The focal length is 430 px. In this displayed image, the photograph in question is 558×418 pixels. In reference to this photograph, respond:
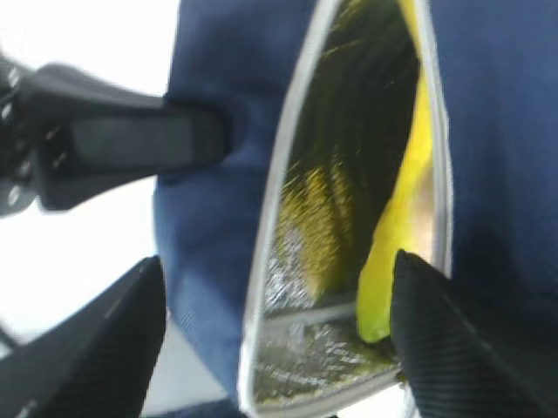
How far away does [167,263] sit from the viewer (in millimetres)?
194

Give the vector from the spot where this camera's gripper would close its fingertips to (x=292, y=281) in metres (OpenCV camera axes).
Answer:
(0.008, 0.029, 0.139)

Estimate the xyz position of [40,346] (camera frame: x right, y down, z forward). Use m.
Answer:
(-0.042, 0.027, 0.075)

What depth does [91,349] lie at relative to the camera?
7.6cm

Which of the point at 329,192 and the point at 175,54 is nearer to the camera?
the point at 175,54

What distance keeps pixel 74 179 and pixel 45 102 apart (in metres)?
0.031

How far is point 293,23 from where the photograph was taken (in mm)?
162

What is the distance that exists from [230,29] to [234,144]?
1.95 inches

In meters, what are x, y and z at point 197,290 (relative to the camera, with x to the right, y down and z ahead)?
(-0.037, 0.043, 0.188)

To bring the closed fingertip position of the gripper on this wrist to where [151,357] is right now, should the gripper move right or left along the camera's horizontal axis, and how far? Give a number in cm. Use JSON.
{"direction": "left", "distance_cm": 3.2}

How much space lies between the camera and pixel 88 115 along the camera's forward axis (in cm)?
16.8

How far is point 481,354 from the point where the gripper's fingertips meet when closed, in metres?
0.060

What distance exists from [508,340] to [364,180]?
0.689ft

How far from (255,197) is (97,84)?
8.3 centimetres

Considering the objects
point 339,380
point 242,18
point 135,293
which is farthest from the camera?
point 339,380

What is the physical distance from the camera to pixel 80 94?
0.545 ft

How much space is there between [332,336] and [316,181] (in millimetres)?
93

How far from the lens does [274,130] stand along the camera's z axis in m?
0.192

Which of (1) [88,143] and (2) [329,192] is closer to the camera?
(1) [88,143]

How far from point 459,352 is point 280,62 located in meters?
0.129

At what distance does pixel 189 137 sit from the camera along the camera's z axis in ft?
0.601

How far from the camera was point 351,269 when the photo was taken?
0.912 feet

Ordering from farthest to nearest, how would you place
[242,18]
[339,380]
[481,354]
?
[339,380]
[242,18]
[481,354]

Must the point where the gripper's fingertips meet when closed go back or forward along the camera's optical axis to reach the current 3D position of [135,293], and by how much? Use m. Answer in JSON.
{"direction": "back", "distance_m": 0.024}

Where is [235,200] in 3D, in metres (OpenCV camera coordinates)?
(-0.020, 0.003, 0.194)

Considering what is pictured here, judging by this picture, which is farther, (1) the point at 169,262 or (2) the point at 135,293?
(1) the point at 169,262

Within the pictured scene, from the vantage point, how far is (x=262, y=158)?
195 millimetres
